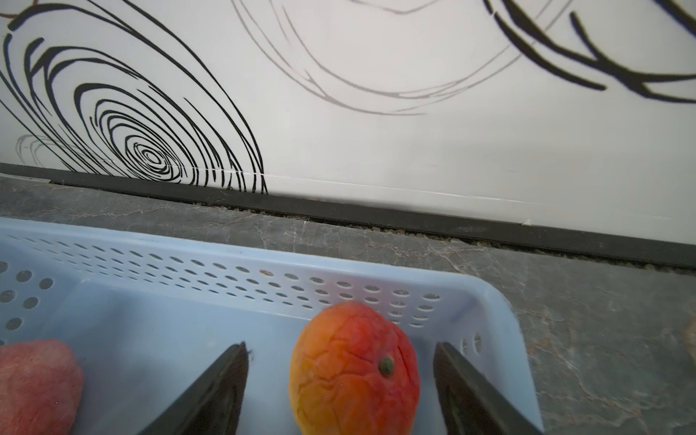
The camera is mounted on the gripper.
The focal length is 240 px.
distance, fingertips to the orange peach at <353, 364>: 6 millimetres
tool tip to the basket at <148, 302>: 195 millimetres
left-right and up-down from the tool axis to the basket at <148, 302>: 162 millimetres left / 64 millimetres down
